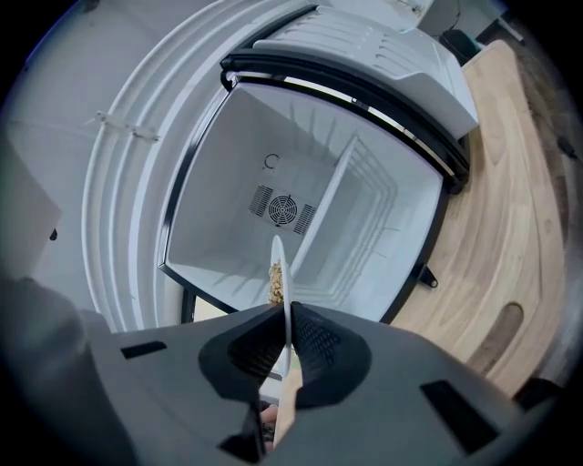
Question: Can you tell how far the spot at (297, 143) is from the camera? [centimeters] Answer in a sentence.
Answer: Along the camera's viewing axis, the spot at (297, 143) is 31.1 centimeters out.

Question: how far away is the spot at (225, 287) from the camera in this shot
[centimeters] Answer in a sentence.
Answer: Measured from the camera, the spot at (225, 287) is 24.6 centimeters away.

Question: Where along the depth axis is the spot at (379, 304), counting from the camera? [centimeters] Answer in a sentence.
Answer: The distance from the camera to the spot at (379, 304) is 21.5 centimeters.

